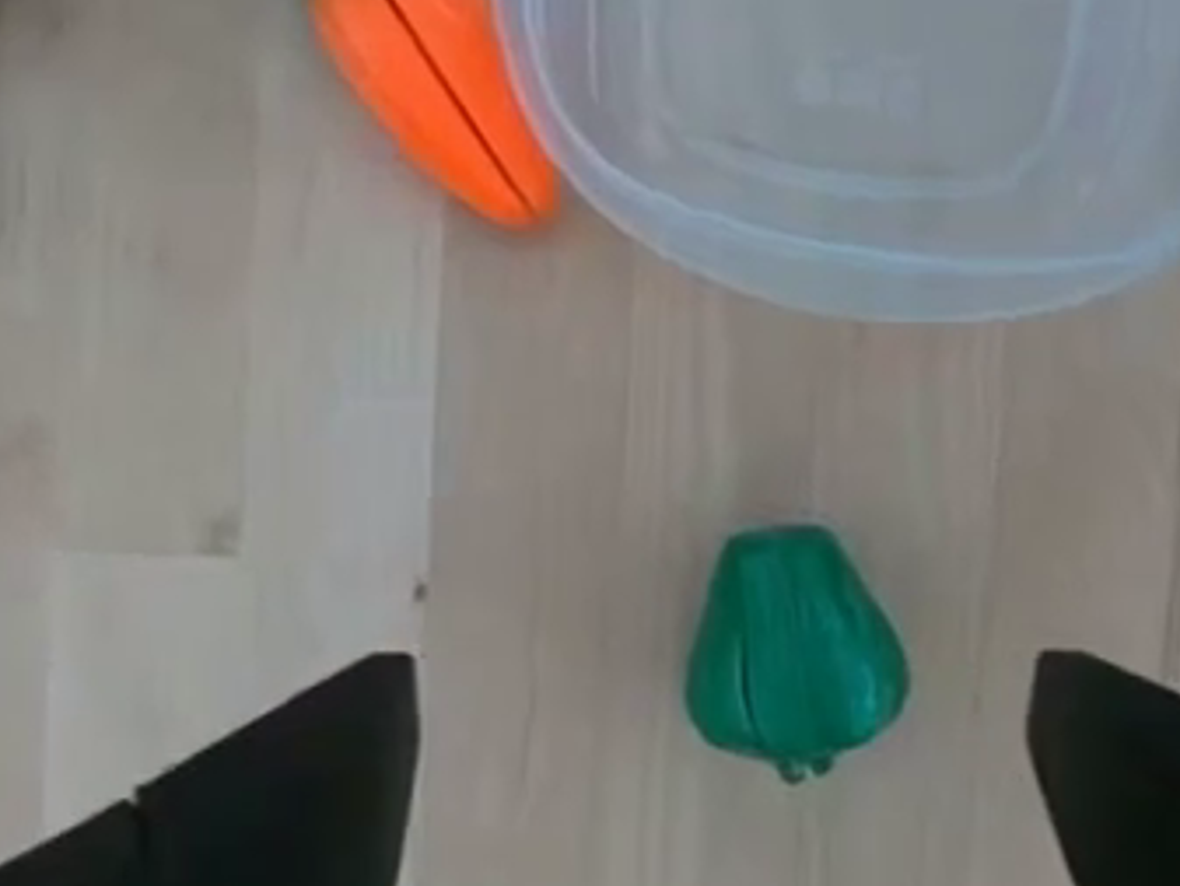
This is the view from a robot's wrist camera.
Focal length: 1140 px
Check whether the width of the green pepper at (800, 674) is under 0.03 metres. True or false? False.
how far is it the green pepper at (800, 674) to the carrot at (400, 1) 0.169 metres
